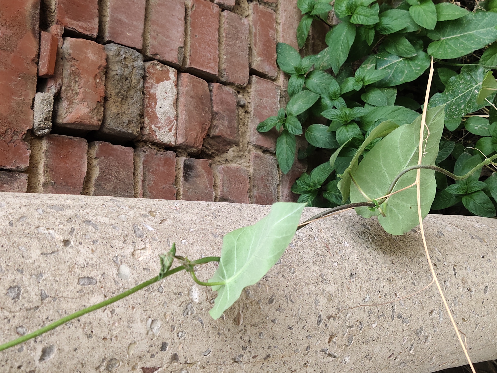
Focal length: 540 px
(1) The length of the green foliage at pixel 253,253 is what? Report lengths in inches. Number only.
Solution: 3.9
(2) How far does the green foliage at pixel 253,253 lie from the point of view of this shot? Report lengths in inches. Number only.
Solution: 15.4
